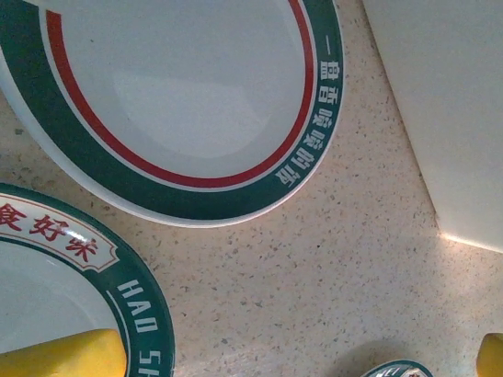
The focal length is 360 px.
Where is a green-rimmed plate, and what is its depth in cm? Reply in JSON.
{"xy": [190, 112], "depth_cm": 19.4}
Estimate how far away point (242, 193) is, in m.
0.207
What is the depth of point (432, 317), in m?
0.355
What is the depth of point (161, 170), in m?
0.185
